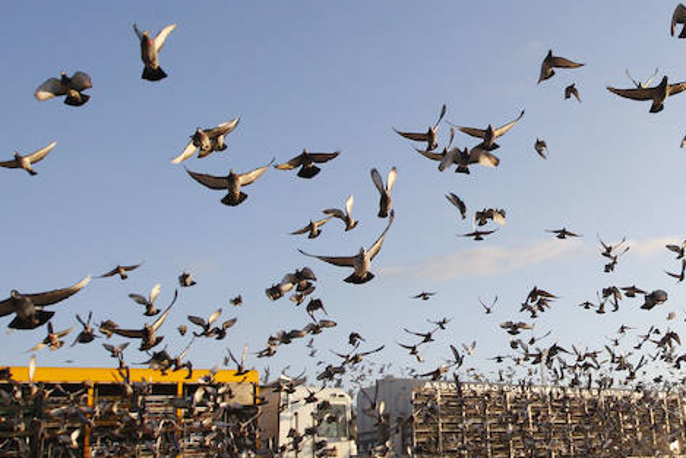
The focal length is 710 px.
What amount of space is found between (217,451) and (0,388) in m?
5.02

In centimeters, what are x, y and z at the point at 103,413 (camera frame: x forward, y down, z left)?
(1681, 396, 505)

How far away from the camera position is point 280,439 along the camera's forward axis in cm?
2050

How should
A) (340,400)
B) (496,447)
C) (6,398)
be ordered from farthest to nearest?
(496,447) → (340,400) → (6,398)

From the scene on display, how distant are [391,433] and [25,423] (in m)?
12.4

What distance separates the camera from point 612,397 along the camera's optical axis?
3176cm

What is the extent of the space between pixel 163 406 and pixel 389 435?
9.07 m

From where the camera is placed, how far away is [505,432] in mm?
27890

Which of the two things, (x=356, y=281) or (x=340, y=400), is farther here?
(x=340, y=400)

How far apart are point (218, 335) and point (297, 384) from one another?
16.8 feet

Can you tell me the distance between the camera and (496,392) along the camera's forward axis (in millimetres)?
28323

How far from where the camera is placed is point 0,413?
16.0m

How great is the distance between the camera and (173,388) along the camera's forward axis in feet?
58.0

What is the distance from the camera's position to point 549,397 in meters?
29.6

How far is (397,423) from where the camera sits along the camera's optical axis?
25405 millimetres

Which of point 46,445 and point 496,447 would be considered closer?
point 46,445

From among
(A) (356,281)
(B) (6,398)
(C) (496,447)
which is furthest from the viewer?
(C) (496,447)

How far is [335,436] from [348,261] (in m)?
12.9

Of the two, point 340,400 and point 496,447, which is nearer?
point 340,400

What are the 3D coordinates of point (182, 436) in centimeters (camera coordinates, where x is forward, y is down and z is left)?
(1762, 477, 357)

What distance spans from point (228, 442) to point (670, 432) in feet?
80.0

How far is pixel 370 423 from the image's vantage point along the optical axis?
26.7 metres

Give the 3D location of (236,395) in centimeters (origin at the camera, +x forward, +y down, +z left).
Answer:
(1884, 416, 254)
